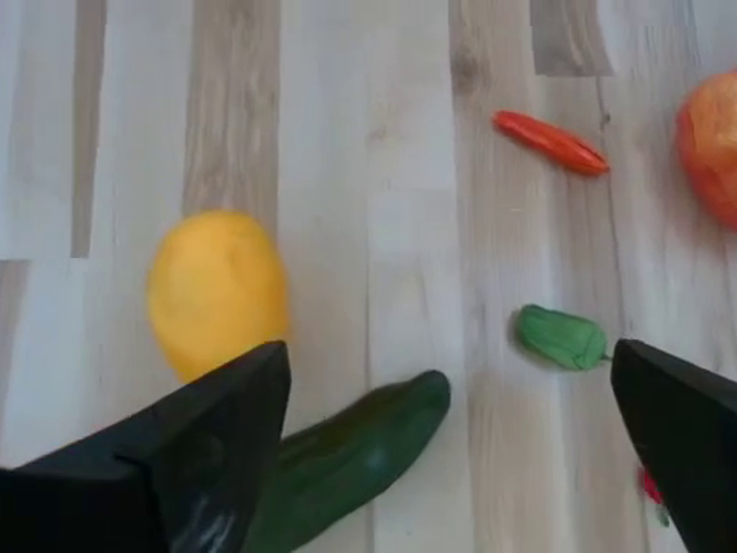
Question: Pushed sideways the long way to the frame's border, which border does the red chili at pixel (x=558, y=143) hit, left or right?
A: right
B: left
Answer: B

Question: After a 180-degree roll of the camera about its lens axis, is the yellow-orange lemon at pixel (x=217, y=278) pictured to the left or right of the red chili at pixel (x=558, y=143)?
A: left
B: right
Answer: B

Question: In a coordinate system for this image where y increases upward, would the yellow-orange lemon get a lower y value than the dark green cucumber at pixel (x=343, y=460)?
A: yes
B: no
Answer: B

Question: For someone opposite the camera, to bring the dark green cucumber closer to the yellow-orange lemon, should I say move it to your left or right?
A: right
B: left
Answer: A

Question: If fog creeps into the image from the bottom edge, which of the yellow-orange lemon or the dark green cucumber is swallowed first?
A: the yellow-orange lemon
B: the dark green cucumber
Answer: B

